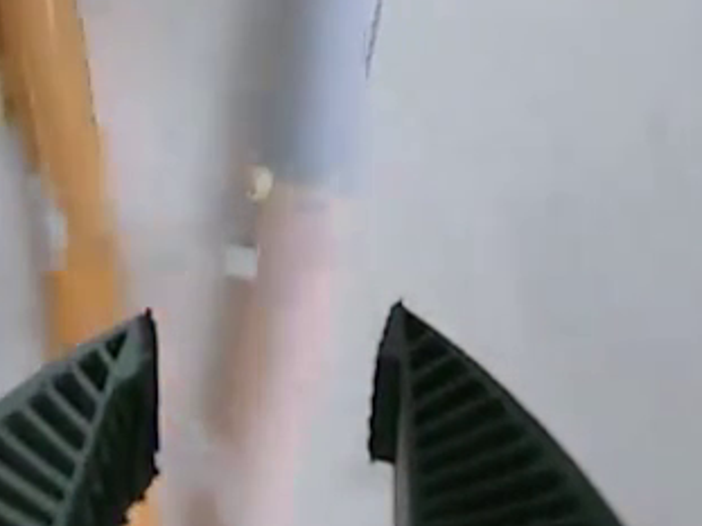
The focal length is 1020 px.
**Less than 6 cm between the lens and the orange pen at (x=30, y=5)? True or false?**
false

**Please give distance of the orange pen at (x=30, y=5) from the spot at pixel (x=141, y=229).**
3.9 cm

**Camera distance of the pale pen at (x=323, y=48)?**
14.9 cm

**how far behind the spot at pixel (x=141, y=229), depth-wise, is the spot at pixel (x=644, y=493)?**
3.3 cm

